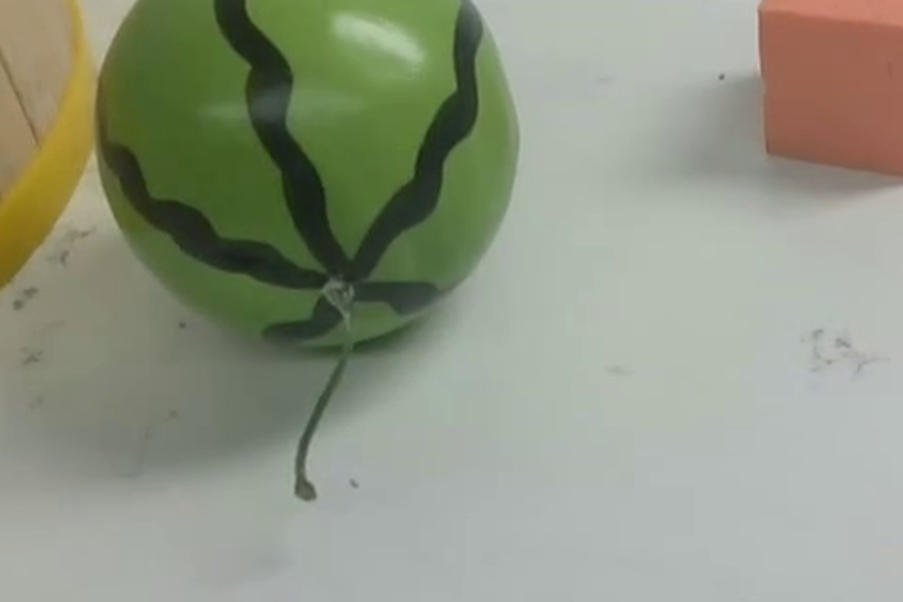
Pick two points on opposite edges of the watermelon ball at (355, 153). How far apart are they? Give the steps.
True size: about 7.0 cm
Endpoints: (163, 283), (499, 56)
Size in pixels = sqrt((499 - 163)^2 + (283 - 56)^2) = 405 px
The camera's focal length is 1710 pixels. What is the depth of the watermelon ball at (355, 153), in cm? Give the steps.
Depth = focal length * true size / size in pixels = 1710 * 7.0 / 405 = 29.6 cm
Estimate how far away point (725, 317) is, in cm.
31.5
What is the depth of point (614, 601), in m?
0.270
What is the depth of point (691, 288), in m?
0.322
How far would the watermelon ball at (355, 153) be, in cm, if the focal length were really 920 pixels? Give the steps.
Depth = focal length * true size / size in pixels = 920 * 7.0 / 405 = 15.9 cm
